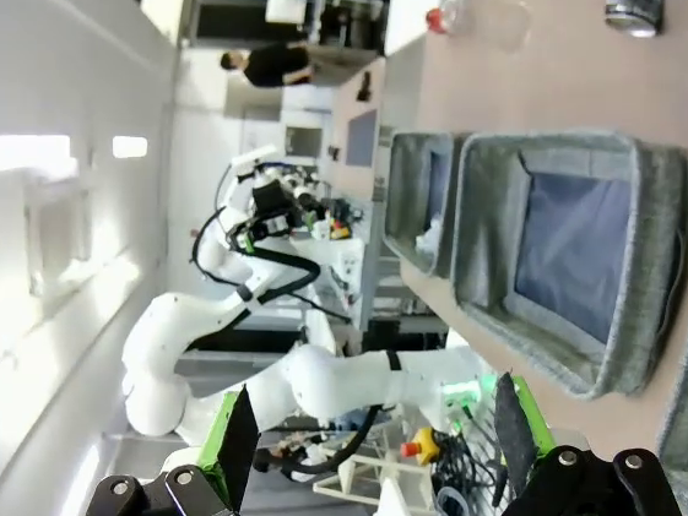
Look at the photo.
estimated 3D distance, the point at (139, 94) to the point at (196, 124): 5 feet
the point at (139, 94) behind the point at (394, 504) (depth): 10 feet
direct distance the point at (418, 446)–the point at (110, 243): 12 feet
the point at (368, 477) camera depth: 9 feet
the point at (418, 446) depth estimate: 3 feet
